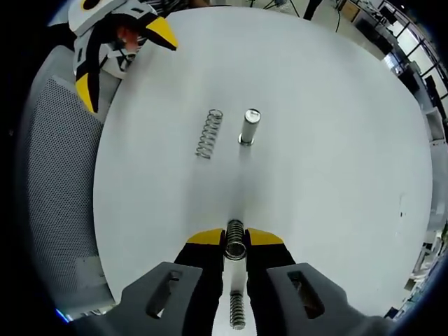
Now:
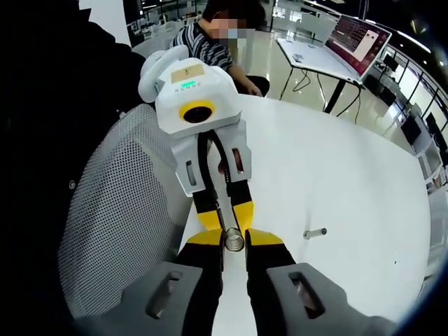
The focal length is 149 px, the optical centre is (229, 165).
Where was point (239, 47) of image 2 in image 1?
out of view
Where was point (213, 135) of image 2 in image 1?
moved
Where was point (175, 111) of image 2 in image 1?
moved
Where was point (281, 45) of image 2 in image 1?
out of view
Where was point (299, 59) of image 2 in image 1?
out of view
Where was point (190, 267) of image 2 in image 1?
on the gripper
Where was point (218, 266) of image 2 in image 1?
on the gripper
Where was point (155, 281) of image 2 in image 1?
on the gripper
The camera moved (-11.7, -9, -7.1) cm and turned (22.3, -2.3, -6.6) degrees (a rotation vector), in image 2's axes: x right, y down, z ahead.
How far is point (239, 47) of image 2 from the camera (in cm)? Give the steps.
In image 1: out of view, so can't triangulate
Depth by eye ≈ 140.6 cm
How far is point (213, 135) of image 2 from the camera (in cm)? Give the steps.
In image 1: it moved, so can't triangulate
Depth by eye ≈ 15.4 cm
